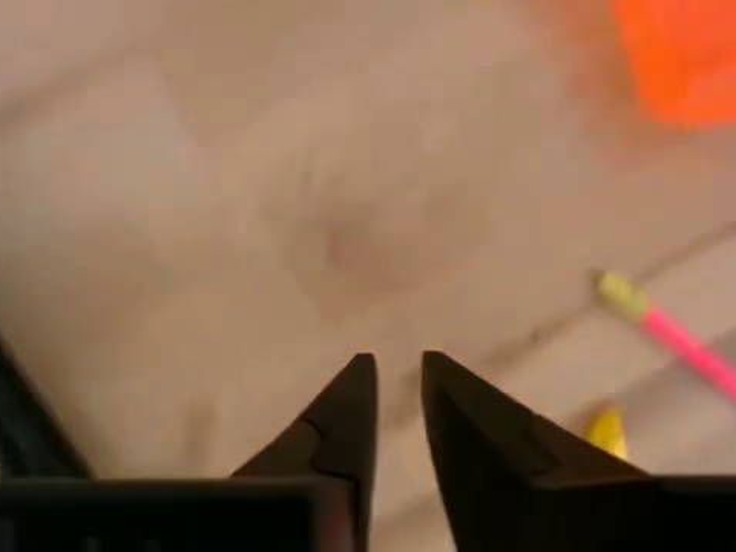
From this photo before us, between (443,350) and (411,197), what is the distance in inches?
2.89

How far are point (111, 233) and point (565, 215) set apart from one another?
0.665 feet

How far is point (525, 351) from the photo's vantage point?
0.787ft

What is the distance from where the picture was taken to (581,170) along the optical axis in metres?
0.23

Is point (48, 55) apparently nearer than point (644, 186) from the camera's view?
Yes

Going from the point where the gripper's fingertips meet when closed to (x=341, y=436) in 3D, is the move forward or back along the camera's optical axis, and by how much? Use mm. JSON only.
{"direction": "back", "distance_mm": 42}

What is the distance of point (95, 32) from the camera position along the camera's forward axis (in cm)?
19.7

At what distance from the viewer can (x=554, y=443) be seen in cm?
6.6

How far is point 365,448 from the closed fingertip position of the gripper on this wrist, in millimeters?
43

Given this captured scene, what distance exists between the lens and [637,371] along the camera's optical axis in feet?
0.81

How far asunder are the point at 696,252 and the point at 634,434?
3.75 inches

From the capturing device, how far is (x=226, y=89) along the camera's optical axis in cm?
20.6

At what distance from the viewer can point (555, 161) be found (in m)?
0.23

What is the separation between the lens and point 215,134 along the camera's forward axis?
0.684 feet

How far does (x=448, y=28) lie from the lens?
0.21 m

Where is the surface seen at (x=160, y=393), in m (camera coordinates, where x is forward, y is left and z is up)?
(0.226, 0.097, -0.054)

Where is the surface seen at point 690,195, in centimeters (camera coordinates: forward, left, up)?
(23.4, -14.9, 3.7)

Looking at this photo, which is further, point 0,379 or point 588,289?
point 588,289

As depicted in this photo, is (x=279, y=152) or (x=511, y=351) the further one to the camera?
(x=511, y=351)

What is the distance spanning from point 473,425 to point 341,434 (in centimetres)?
2.0

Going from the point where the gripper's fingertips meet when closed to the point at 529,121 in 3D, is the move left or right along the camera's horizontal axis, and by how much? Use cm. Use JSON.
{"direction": "right", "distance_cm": 6.5}

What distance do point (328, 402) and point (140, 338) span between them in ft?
0.56

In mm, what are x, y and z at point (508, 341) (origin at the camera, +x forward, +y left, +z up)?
(238, -66, -31)

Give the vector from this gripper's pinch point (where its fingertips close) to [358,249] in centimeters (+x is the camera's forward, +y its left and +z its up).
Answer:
(11.4, 1.1, 3.2)
